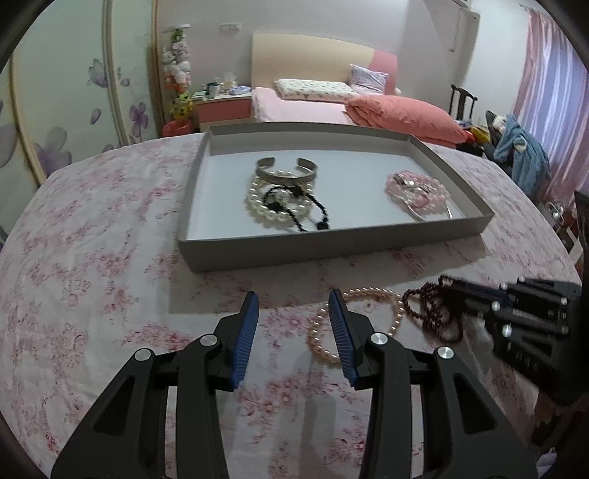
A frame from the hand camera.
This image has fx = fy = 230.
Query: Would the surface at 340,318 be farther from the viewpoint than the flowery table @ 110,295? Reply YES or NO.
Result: NO
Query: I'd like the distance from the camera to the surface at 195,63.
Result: roughly 142.5 centimetres
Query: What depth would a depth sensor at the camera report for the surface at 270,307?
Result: roughly 14.4 centimetres
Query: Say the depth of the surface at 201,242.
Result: roughly 13.2 centimetres
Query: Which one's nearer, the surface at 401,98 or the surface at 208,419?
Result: the surface at 208,419
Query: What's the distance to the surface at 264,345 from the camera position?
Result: roughly 12.6 centimetres
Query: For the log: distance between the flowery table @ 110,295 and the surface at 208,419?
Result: roughly 15.1 centimetres
